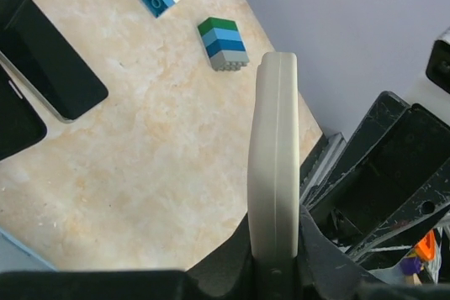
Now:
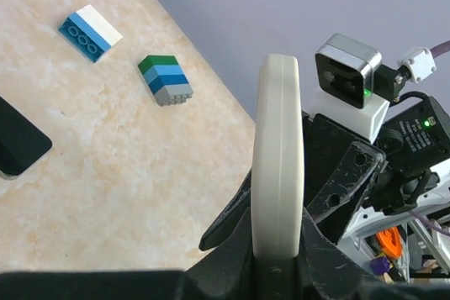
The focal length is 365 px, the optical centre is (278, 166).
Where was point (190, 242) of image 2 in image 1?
[228, 212]
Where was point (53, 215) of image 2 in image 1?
[101, 164]
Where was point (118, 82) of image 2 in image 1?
[176, 41]
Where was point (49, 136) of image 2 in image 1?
[106, 85]
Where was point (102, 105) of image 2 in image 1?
[159, 61]
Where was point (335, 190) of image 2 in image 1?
moved
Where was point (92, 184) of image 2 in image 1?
[141, 139]
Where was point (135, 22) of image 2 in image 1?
out of view
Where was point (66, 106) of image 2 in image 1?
[125, 57]
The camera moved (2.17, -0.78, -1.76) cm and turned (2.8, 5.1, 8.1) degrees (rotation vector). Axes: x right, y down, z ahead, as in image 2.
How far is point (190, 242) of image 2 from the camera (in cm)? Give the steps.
In image 1: (228, 212)
Lens distortion: small
With the camera's turn undone = (228, 212) rotated by (-2.8, -5.1, -8.1) degrees = (202, 240)
Disparity in x = 202 - 190 = 12 px
Pixels from centre = 202 - 278 = -76 px
Depth = (focal length * move right - pixels from centre * move ahead) / disparity = (365 * 2.17 - (-76) * (-1.76)) / 12 = (792.05 - 133.76) / 12 = 658.29 / 12 = 54.9 cm
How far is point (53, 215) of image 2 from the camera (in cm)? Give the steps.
In image 1: (101, 164)
Lens distortion: small
With the camera's turn undone = (101, 164) rotated by (-2.8, -5.1, -8.1) degrees = (61, 211)
Disparity in x = 61 - 53 = 8 px, too small to triangulate
Estimated depth ≈ 40.4 cm
